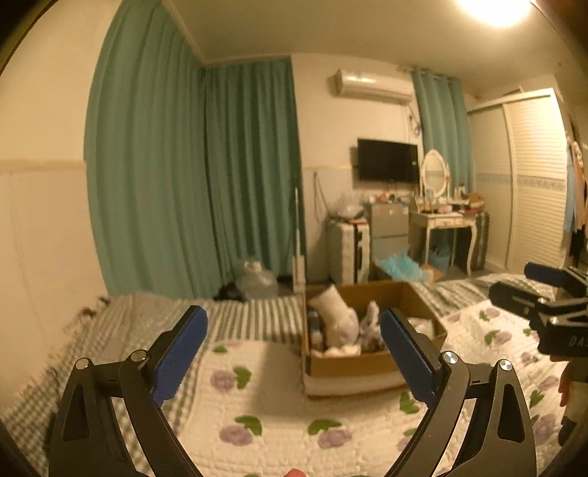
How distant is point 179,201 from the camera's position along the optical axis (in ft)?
4.511

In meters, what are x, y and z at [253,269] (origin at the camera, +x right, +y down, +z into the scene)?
(-0.266, 0.158, 1.580)

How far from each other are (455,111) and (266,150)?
2372mm

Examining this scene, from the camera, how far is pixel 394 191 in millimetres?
2118

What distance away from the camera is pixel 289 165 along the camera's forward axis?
2.092m

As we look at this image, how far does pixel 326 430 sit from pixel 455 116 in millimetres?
3150

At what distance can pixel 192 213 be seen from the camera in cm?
160.9

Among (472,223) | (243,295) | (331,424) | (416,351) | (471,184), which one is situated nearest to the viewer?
(416,351)

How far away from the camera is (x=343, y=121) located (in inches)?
77.26

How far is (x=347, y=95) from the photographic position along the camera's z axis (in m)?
1.883

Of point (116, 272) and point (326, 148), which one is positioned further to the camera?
point (326, 148)

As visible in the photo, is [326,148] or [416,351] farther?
[326,148]

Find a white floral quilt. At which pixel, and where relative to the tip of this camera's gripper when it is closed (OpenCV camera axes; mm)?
(272, 403), offset (-29, 206, 155)

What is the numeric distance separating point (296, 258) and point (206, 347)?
5.879 feet

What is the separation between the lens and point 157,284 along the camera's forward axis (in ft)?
3.379

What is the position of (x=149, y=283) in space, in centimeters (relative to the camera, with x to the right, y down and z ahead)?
(-70.8, 18.3, 95.7)

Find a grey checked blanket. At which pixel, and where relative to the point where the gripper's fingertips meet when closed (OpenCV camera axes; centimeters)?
(235, 323), offset (-12.5, 13.8, 35.0)

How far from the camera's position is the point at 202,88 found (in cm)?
170.9

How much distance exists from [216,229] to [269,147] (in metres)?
0.945
